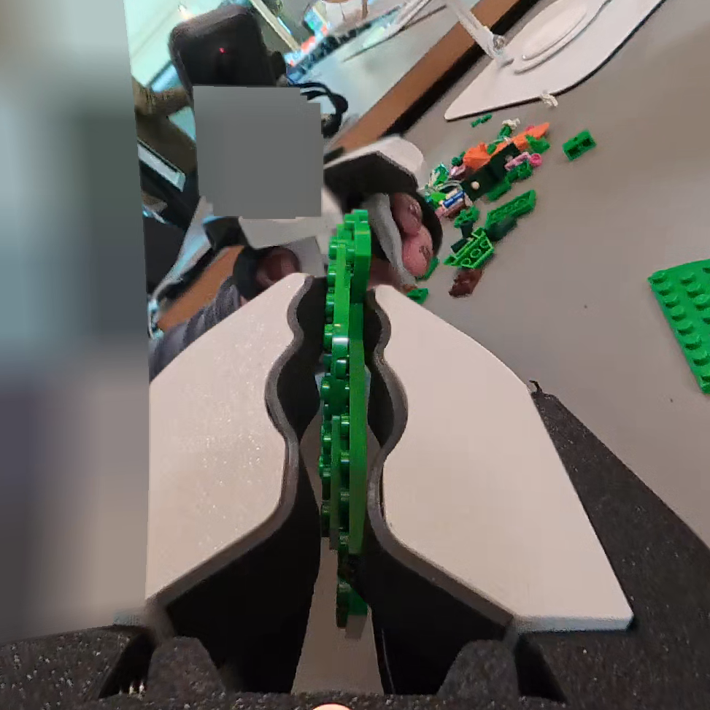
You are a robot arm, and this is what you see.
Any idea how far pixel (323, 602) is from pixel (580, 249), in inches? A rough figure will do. 8 in.
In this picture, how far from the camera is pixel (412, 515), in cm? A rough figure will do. 7 cm.
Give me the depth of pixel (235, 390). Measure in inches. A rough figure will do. 4 in.
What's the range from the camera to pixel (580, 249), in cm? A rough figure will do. 28 cm.
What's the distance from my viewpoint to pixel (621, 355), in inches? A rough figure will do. 9 in.
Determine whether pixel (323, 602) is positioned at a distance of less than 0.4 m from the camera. Yes.
